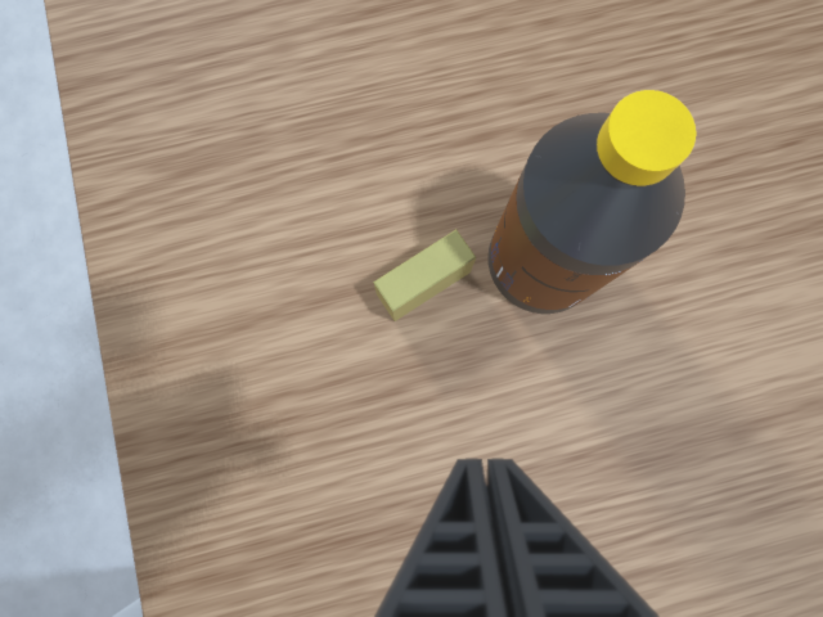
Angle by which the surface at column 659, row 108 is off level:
0°
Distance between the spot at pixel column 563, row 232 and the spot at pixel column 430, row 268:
0.102 m
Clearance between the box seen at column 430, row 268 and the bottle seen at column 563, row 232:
0.012 m
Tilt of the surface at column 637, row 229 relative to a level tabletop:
57°
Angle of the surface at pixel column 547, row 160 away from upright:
33°
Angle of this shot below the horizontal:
79°
